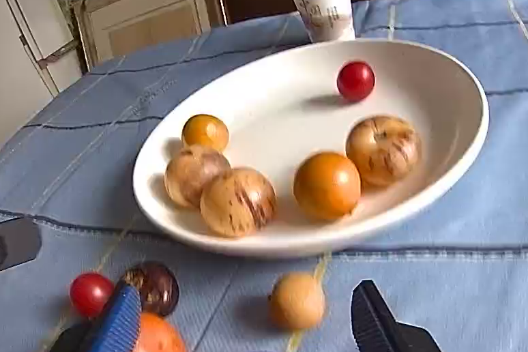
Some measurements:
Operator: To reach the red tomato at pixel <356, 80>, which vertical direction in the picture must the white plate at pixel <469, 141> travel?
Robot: Up
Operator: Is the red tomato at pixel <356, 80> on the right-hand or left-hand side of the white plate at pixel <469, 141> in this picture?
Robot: Left
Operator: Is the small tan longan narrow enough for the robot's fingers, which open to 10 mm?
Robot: No
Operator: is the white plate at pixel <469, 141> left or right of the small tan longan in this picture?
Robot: Right
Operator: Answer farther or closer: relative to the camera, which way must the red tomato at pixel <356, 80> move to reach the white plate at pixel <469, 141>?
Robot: Closer
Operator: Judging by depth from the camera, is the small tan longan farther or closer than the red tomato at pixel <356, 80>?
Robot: Closer
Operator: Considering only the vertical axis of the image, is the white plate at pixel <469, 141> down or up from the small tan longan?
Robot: Up
